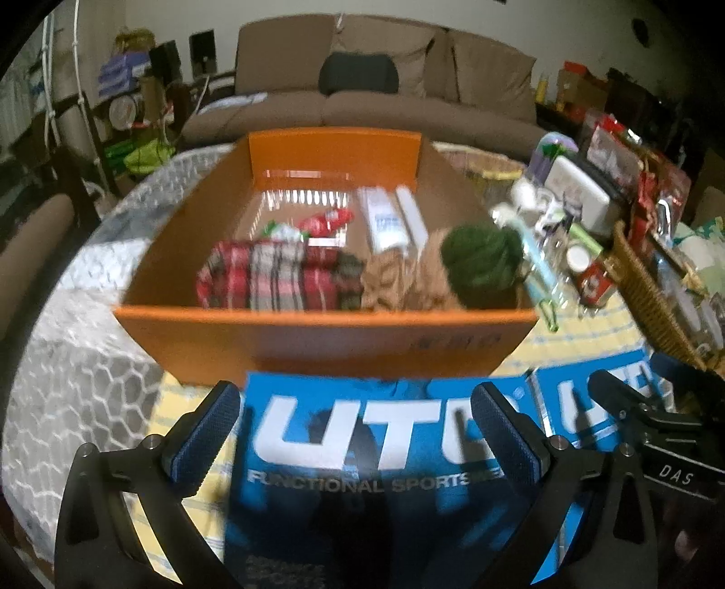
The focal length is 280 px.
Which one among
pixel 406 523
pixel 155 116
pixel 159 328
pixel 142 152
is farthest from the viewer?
pixel 155 116

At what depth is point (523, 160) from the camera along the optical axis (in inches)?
38.67

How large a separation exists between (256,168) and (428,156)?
23.1cm

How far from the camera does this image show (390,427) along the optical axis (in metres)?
0.13

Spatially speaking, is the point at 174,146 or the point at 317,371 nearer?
the point at 317,371

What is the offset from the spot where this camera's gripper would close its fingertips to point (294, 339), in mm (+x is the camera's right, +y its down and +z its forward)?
(-30, -16, 2)

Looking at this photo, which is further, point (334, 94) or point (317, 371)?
point (334, 94)

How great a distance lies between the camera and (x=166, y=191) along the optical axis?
15.81 inches

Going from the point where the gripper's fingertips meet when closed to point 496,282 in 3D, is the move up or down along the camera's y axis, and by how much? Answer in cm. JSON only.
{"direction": "up", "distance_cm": 4.6}

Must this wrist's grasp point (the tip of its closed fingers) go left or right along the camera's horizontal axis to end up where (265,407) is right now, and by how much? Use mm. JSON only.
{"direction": "left", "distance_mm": 46}

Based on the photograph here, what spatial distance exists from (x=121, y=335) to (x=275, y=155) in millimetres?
292

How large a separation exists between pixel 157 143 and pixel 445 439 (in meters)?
1.55

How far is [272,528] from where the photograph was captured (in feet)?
0.29

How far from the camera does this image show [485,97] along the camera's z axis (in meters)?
1.12

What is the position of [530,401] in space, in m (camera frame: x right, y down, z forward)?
(0.103, 0.059, 0.135)

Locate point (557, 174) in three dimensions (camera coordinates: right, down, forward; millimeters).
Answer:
(407, -257, 414)

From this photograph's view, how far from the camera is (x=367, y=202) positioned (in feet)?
1.08

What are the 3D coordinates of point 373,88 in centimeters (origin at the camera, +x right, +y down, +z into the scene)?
(8.2, -101.7, 104.9)

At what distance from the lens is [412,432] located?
126 mm

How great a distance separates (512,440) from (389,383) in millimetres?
82

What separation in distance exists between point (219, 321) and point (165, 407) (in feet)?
0.41

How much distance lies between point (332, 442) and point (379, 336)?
5.6cm

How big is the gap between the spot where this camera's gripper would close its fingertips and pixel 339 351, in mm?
16

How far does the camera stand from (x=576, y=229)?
30.6 cm

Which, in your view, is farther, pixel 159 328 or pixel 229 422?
pixel 159 328

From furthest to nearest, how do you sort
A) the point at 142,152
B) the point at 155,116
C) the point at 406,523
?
the point at 155,116 > the point at 142,152 > the point at 406,523

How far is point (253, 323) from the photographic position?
0.400ft
